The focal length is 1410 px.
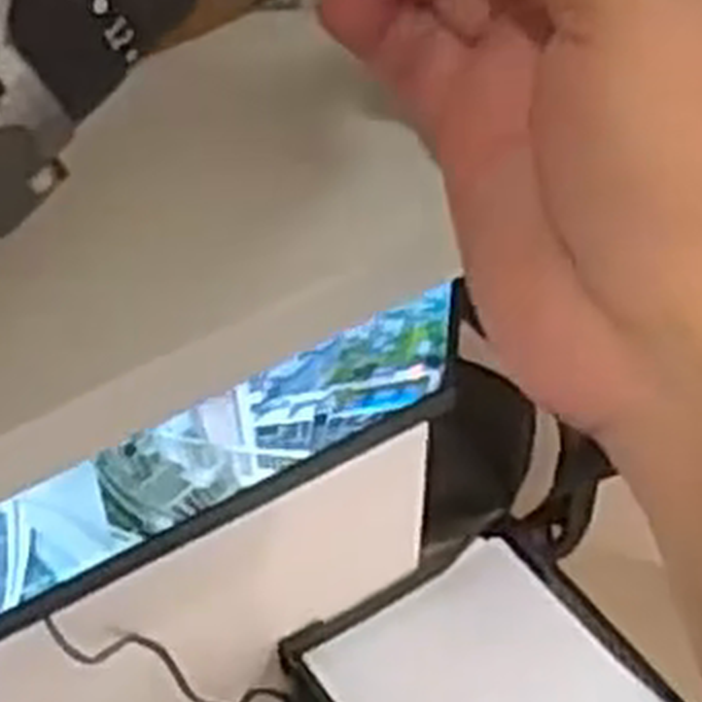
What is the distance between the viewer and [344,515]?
1190 millimetres

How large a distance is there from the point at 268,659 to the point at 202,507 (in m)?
0.402

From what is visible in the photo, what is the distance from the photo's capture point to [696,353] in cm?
26.8

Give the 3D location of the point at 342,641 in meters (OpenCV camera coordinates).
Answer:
(-0.007, 0.247, 1.197)

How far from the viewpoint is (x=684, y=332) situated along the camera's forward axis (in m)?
0.269

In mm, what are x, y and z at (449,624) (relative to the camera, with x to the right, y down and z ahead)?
(83, 232, 1203)

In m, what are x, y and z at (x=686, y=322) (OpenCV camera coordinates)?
(0.061, -0.005, 0.268)

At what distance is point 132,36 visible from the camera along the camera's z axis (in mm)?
257

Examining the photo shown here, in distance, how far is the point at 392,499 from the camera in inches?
47.57

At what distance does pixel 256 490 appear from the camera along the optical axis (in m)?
0.847

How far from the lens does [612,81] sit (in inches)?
10.25

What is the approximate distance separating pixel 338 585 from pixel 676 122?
982 mm

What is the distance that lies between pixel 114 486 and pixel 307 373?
0.127 meters

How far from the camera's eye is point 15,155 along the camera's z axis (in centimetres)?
25.3

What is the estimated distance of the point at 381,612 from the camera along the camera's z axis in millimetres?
1211

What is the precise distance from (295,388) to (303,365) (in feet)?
0.047

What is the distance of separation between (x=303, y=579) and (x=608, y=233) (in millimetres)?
946

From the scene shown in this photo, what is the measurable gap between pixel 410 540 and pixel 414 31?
930 mm
